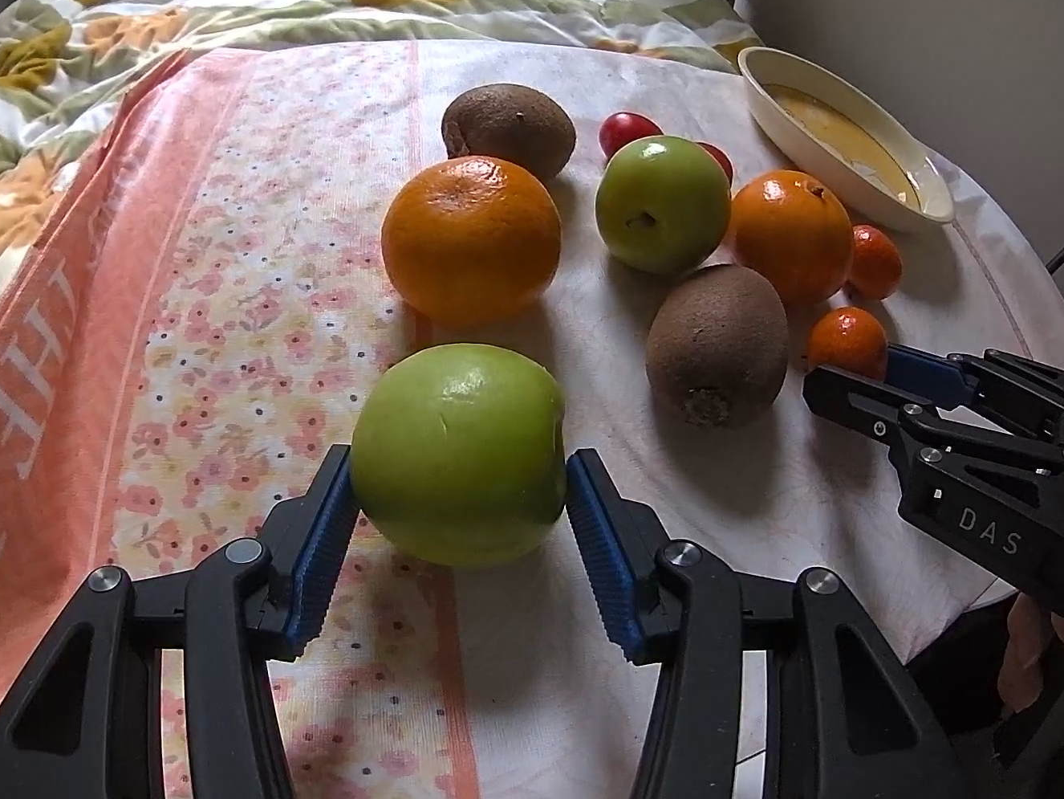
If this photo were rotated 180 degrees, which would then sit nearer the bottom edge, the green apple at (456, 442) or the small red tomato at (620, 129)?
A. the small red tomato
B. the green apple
A. the small red tomato
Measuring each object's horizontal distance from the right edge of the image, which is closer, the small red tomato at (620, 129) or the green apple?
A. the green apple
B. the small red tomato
B. the small red tomato
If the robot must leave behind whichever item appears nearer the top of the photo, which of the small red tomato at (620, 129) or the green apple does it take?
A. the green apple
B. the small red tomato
A. the green apple
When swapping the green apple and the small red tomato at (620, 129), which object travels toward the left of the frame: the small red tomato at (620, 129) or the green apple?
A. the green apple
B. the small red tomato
B. the small red tomato
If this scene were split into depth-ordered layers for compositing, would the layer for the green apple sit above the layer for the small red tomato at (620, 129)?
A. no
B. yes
B. yes
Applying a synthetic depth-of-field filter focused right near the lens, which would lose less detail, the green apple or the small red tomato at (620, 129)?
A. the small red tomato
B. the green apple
B. the green apple
